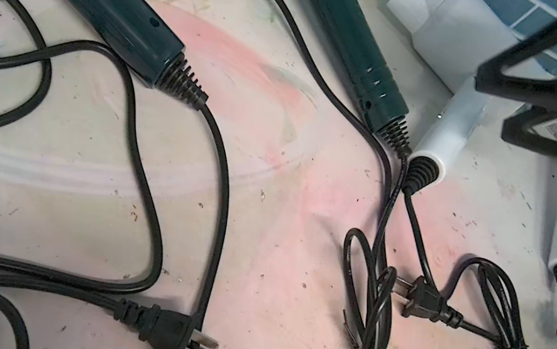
Question: Can you tell how far the spot at (6, 2) is from the camera?
Answer: around 242 mm

Question: What distance is there between the spot at (56, 276) and the spot at (100, 289)?
Answer: around 21 mm

Question: how far is it the spot at (52, 135) to the spot at (395, 179)
Answer: around 258 mm

